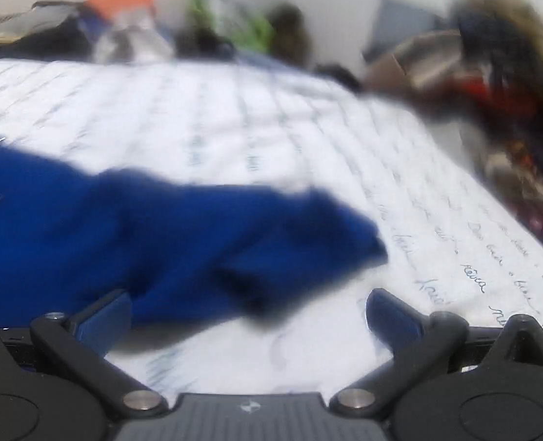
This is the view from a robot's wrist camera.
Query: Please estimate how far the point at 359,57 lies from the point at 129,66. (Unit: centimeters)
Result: 196.6 cm
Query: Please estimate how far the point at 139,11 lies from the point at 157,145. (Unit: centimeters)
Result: 59.3 cm
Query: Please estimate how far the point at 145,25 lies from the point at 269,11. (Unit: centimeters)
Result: 206.3 cm
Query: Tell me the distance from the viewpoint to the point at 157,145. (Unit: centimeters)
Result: 37.7 cm
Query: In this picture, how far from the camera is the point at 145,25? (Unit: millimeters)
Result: 743 mm
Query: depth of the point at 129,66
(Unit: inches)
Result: 25.9 in
